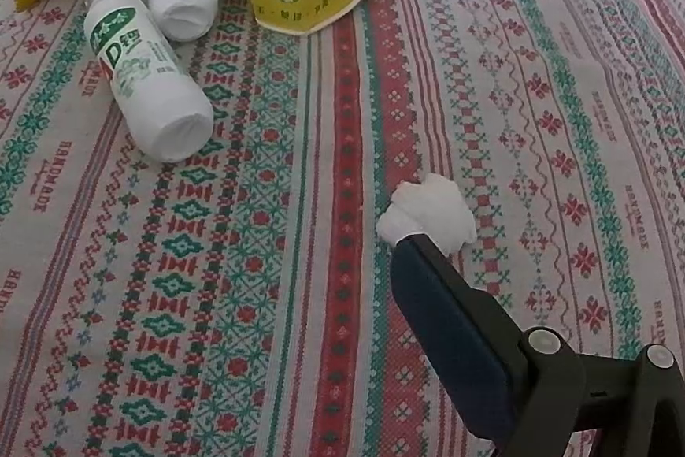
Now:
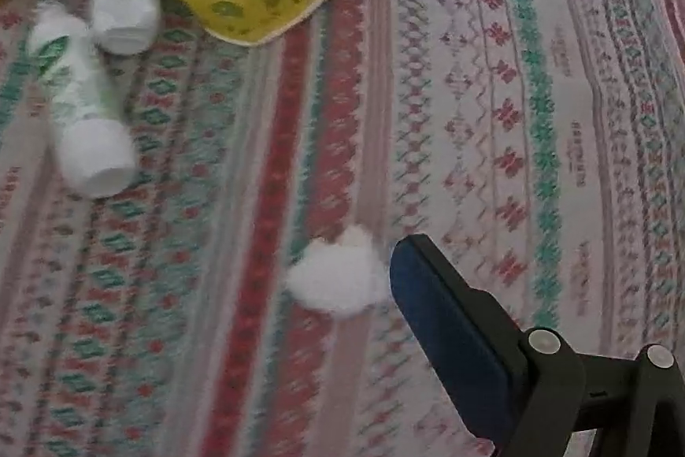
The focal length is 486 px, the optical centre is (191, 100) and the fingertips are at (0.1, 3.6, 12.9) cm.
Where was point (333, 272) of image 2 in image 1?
[423, 215]
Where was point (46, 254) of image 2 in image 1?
[106, 225]
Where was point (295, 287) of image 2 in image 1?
[387, 235]
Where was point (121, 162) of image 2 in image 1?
[204, 112]
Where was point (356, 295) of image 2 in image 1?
[450, 234]
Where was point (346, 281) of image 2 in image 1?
[438, 223]
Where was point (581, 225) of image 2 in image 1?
[622, 172]
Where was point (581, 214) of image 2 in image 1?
[620, 163]
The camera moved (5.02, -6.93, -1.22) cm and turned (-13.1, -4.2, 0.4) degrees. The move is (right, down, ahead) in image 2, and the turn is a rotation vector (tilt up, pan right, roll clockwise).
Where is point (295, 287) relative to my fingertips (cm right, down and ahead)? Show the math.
In image 1: (387, 235)
Lens distortion: noticeable, but triangulation still works here
With the camera's turn undone = (387, 235) rotated by (13.1, 4.2, -0.4) degrees = (422, 121)
Disparity in y = 121 - 287 = -166 px
Pixels from centre = 121 - 100 = 21 px
Depth = (focal length * move down - pixels from centre * move ahead) / disparity = (486 * (-6.93) - 21 * (-1.22)) / (-166) = (-3367.98 - (-25.62)) / (-166) = -3342.36 / (-166) = 20.1 cm
Right of the camera ~ 4.6 cm
Down from the camera ~ 8.3 cm
From the fingertips = (right, down, depth) - fingertips = (4.6, 8.3, 20.1) - (0.1, 3.6, 12.9) = (4.5, 4.7, 7.2) cm
Between the fingers? no
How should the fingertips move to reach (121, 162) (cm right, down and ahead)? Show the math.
In image 1: (204, 112)
Lens distortion: small
With the camera's turn undone = (204, 112) rotated by (13.1, 4.2, -0.4) degrees = (240, -1)
Disparity in y = -1 - 162 = -163 px
Pixels from centre = -1 - 100 = -101 px
Depth = (focal length * move down - pixels from centre * move ahead) / disparity = (486 * (-6.93) - (-101) * (-1.22)) / (-163) = (-3367.98 - 123.22) / (-163) = -3491.2 / (-163) = 21.4 cm
Right of the camera = (x - centre x) * depth / focal length = (121 - 191) * 21.4 / 486 = -3.1 cm
Down from the camera = (y - centre y) * depth / focal length = (162 - 100) * 21.4 / 486 = 2.7 cm
From the fingertips = (right, down, depth) - fingertips = (-3.1, 2.7, 21.4) - (0.1, 3.6, 12.9) = (-3.2, -0.9, 8.5) cm
Between the fingers? no
